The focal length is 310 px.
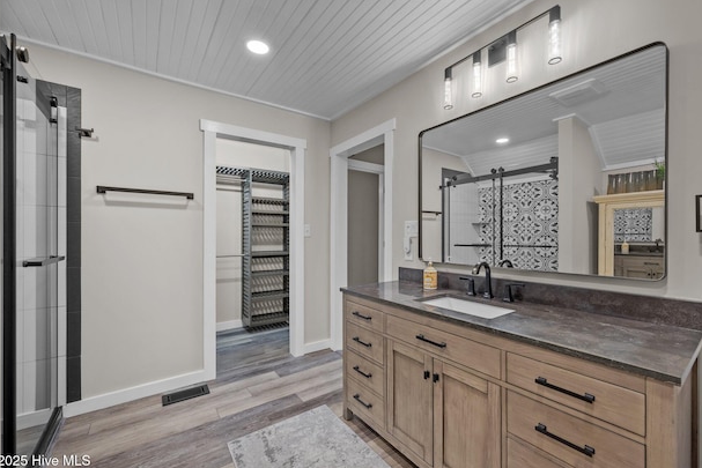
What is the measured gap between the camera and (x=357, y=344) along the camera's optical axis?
6.64 ft

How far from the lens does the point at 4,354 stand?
1.40 meters

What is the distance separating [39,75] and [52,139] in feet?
1.58

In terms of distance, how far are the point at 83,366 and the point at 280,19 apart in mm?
2704

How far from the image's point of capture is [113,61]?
2.34m

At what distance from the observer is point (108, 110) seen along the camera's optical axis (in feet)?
7.71

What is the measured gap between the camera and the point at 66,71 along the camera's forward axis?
222 centimetres

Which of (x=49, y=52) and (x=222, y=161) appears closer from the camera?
(x=49, y=52)

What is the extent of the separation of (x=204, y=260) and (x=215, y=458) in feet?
4.89

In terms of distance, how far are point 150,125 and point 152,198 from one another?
0.58 m

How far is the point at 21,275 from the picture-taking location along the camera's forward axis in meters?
1.56

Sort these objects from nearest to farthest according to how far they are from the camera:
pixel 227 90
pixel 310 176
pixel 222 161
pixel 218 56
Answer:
pixel 218 56 → pixel 227 90 → pixel 310 176 → pixel 222 161

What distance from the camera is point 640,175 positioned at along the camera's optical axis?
1.37 m

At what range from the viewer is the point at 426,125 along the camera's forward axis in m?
2.35

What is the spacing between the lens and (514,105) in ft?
5.94

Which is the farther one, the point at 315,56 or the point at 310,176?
the point at 310,176

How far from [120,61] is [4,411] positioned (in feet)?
7.44

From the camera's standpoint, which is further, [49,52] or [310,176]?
[310,176]

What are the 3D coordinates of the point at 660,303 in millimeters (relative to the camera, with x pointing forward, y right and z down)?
(1282, 1286, 288)

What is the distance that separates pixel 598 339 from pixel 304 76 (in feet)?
8.26

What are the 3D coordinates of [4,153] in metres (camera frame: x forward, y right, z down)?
(1.40, -1.51, -0.35)

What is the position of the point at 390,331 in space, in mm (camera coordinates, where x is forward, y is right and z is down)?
(1764, 223, 549)

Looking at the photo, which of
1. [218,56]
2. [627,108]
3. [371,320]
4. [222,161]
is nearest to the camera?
[627,108]
